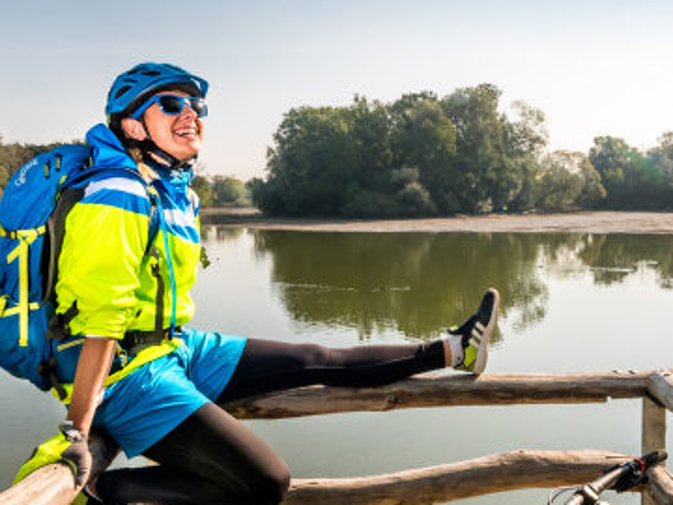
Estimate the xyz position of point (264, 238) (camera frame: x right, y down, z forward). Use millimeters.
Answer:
(-3624, -724, 45407)

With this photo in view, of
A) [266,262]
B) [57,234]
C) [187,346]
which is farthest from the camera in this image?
[266,262]

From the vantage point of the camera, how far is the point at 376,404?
130 inches

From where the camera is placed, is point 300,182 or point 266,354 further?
point 300,182

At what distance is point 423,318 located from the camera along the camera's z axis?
16900 millimetres

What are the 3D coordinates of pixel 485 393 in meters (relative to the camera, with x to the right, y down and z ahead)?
(0.65, 0.61, 3.33)

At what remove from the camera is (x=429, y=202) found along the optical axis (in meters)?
62.6

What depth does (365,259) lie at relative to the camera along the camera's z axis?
103 feet

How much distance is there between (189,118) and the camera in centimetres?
288

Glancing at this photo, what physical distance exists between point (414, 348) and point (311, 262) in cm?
2674

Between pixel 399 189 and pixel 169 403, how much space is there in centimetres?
6282

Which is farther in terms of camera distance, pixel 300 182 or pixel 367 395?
pixel 300 182

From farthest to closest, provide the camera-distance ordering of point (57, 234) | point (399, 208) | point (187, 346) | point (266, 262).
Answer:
point (399, 208) > point (266, 262) > point (187, 346) > point (57, 234)

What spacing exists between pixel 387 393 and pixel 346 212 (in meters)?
61.5

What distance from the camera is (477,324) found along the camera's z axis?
11.3 feet

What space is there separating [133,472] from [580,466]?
5.90ft

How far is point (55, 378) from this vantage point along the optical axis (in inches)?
106

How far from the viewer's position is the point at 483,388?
334cm

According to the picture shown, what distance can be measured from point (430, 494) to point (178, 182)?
5.40 ft

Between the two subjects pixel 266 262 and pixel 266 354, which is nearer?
pixel 266 354

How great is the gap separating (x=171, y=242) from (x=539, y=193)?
2817 inches

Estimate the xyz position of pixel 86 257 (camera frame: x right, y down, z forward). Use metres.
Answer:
(-0.70, 0.02, 2.51)

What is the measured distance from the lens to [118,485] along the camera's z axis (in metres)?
2.67
